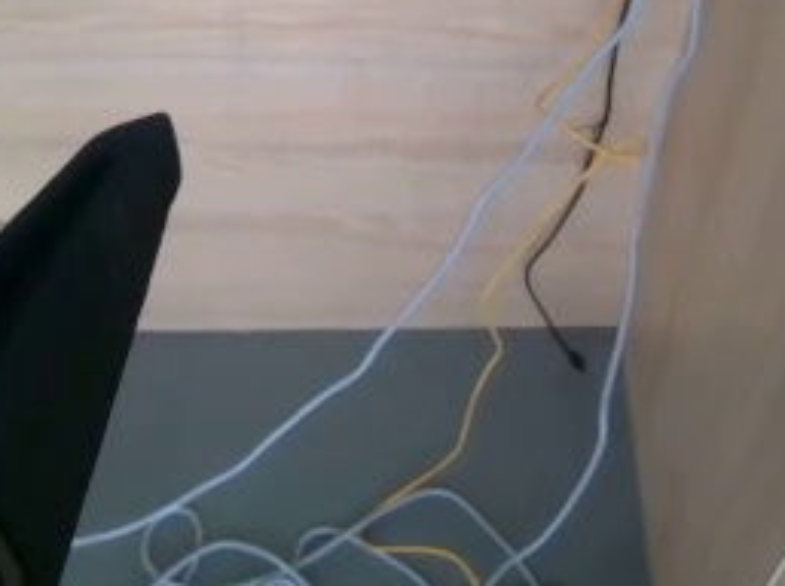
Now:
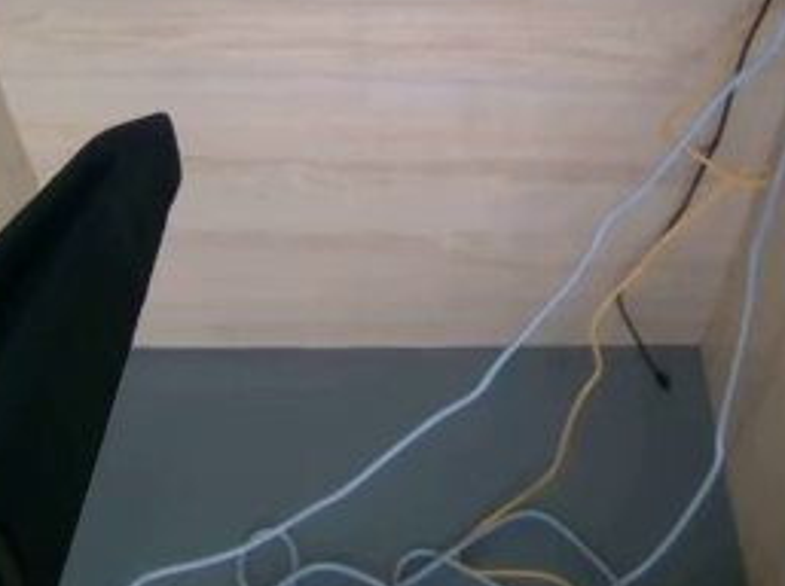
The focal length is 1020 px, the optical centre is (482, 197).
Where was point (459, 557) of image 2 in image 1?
[361, 534]
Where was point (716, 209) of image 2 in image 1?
[612, 187]
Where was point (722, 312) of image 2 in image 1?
[630, 293]
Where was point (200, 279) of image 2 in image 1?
hidden
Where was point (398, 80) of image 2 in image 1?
[280, 61]
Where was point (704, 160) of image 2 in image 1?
[586, 138]
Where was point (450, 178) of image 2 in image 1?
[345, 158]
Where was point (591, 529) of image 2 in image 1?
[494, 507]
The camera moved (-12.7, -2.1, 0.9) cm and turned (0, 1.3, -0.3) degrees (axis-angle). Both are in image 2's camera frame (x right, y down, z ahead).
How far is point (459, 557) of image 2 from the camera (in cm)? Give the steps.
Same point in image 1: (361, 534)
Lens distortion: small
With the camera's turn undone = (361, 534) rotated by (0, -1.3, 0.3) degrees = (336, 534)
Parallax in x = 336 - 459 = -123 px
Pixels from centre = 336 - 482 = -146 px
Depth = (focal length * move right - pixels from centre * move ahead) / parallax = (1020 * (-12.7) - (-146) * 0.9) / (-123) = (-12954 - (-131.4)) / (-123) = -12822.6 / (-123) = 104.2 cm
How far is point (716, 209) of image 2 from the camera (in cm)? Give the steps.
Same point in image 1: (612, 187)
Lens distortion: small
With the camera's turn undone = (612, 187) rotated by (0, -1.3, 0.3) degrees = (589, 188)
Parallax in x = 589 - 716 = -127 px
Pixels from centre = 589 - 482 = 107 px
Depth = (focal length * move right - pixels from centre * move ahead) / parallax = (1020 * (-12.7) - 107 * 0.9) / (-127) = (-12954 - 96.3) / (-127) = -13050.3 / (-127) = 102.8 cm
